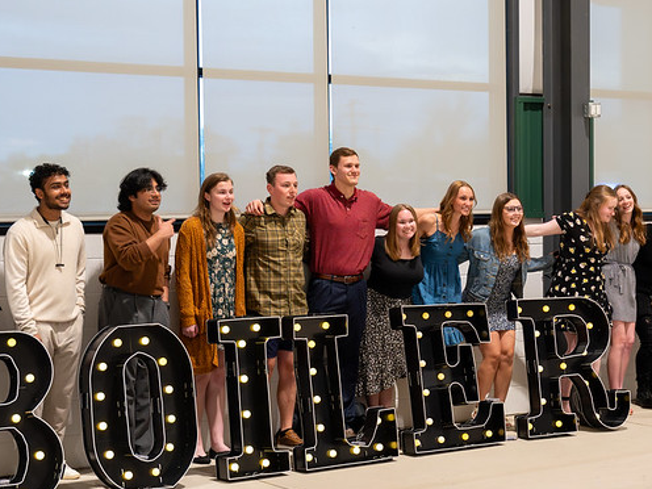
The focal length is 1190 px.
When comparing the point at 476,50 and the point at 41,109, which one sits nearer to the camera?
the point at 41,109

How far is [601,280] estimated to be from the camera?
7.58m

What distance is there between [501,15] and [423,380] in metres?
2.73

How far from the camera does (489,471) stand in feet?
19.9

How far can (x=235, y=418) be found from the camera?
5.95 m

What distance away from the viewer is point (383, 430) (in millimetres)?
6371

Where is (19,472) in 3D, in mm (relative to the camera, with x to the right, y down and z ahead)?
(-1405, 1044, 5459)

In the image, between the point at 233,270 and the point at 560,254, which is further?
the point at 560,254

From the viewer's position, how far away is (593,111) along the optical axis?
321 inches

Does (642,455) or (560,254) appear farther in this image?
(560,254)

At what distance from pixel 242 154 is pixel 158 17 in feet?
2.95

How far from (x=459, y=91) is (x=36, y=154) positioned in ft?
9.40

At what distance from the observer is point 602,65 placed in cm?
840

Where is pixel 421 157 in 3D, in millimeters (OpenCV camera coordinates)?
(608, -557, 7627)

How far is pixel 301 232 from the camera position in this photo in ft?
21.7

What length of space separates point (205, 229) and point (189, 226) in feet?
0.30

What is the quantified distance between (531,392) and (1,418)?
3.12 metres

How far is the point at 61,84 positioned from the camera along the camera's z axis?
6.45 metres

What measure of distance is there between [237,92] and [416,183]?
53.0 inches

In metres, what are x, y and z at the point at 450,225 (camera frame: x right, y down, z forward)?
(0.74, -0.11, 7.10)

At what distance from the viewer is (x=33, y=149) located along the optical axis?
20.8ft
